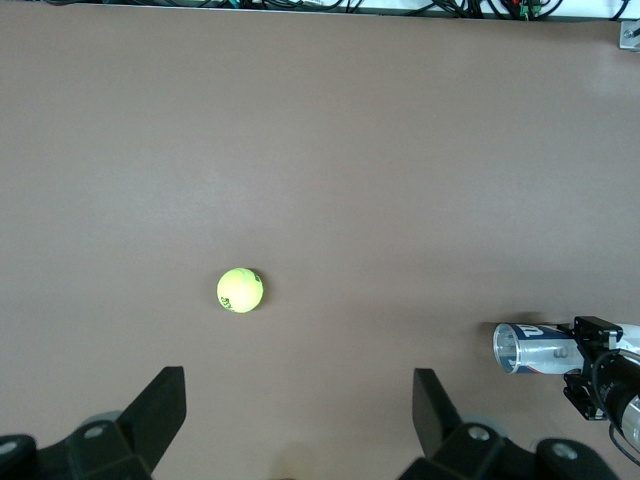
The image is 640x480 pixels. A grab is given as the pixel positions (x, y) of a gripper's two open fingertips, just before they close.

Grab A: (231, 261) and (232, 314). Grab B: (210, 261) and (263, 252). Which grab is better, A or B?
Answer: A

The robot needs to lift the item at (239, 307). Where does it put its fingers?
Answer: [[224, 267], [259, 310]]

